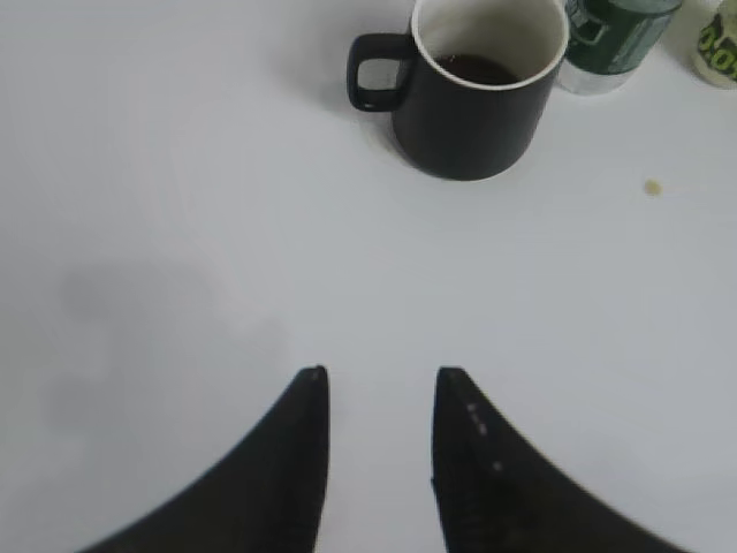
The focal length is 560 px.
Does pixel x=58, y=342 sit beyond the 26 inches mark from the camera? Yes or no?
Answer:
no
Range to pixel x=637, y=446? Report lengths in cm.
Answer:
about 29.7 centimeters
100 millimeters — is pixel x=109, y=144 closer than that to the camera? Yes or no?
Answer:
no
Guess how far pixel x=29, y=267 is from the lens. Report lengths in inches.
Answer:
about 12.8 inches
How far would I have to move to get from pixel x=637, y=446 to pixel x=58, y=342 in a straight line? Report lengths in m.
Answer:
about 0.313 meters
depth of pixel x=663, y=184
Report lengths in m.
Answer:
about 0.352 meters
